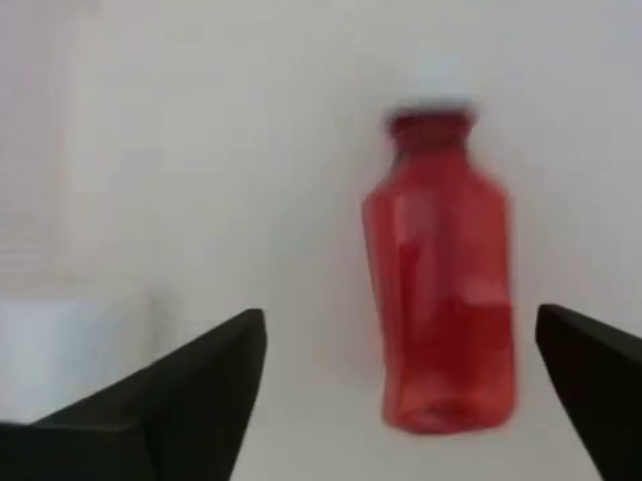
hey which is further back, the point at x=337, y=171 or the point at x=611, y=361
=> the point at x=337, y=171
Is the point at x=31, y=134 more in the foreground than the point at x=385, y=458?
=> no
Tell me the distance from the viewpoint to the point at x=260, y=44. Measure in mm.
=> 175 millimeters
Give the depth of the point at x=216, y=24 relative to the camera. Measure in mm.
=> 179 millimeters
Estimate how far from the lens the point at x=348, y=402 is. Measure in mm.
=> 162 millimeters
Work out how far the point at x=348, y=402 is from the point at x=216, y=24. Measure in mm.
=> 159 millimeters
